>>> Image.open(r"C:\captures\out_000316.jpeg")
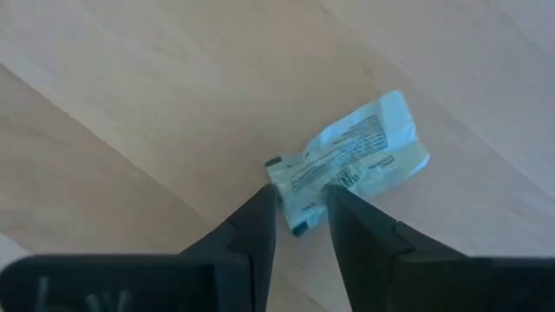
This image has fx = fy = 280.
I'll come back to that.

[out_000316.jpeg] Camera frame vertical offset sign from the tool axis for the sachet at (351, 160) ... Up
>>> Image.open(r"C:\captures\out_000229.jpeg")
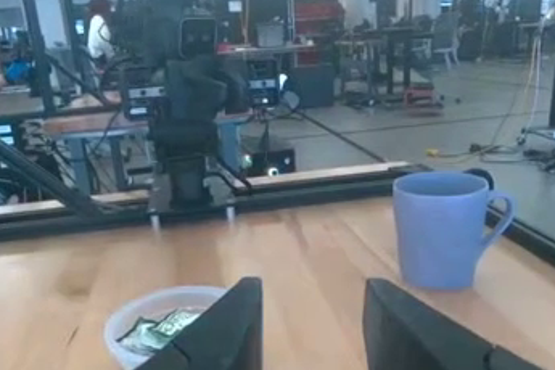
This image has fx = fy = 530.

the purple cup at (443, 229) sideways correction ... Right 15.3 centimetres
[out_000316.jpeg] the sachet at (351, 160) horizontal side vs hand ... Right
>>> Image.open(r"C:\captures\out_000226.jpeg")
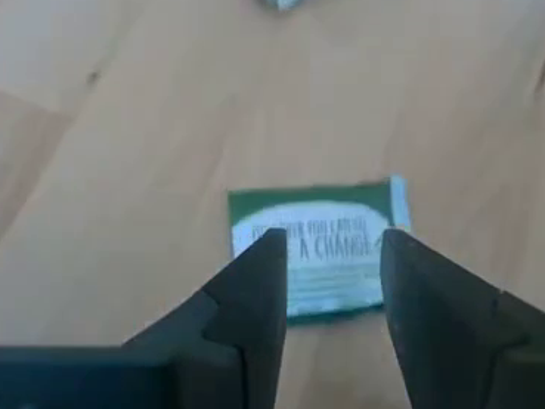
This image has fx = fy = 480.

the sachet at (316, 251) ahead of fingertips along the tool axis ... 2.3 centimetres
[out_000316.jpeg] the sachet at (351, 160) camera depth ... 10.4 centimetres
